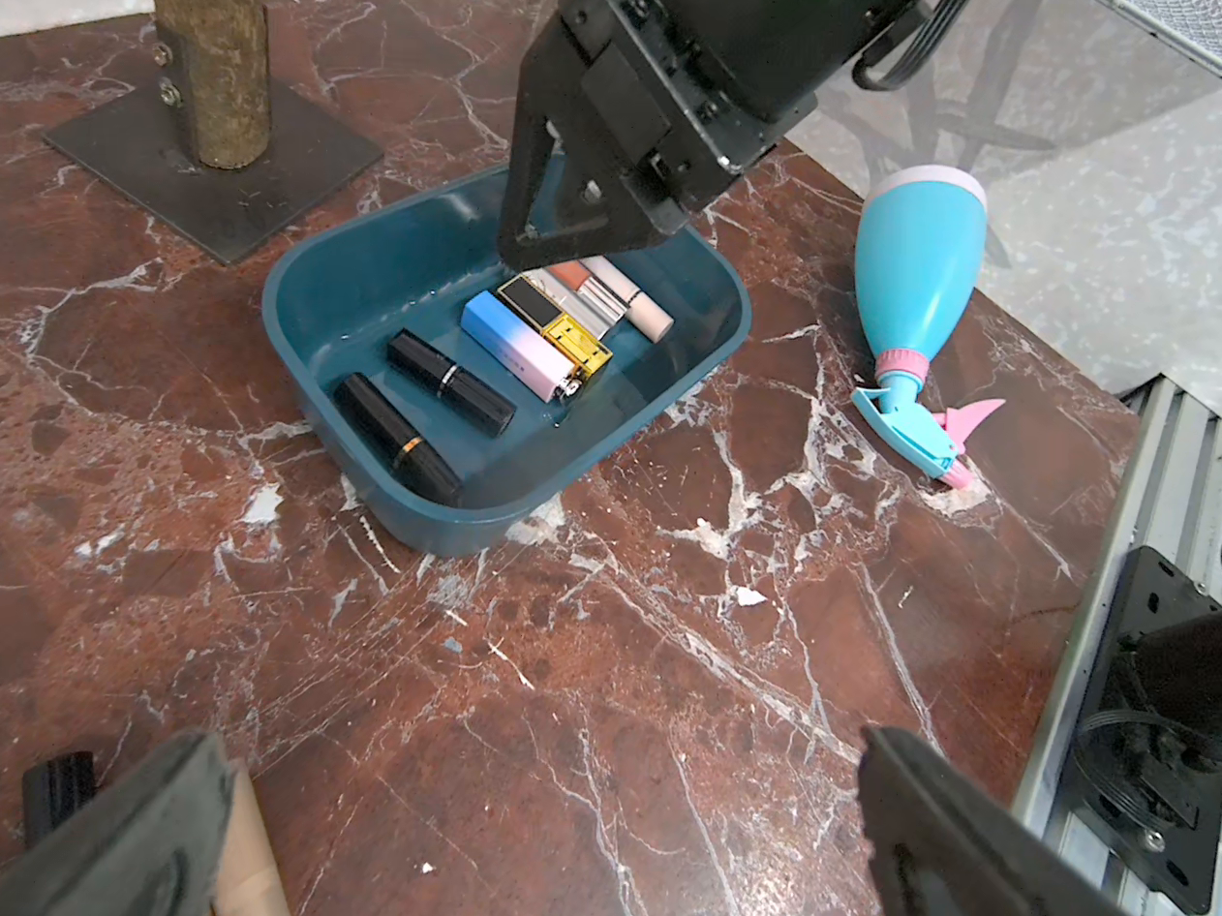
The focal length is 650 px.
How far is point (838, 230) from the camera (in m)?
0.562
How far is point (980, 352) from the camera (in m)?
0.515
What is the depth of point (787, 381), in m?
0.442
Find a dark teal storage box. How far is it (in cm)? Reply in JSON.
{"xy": [397, 271], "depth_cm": 36.9}
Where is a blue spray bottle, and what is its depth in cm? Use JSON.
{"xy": [926, 211], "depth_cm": 46.0}
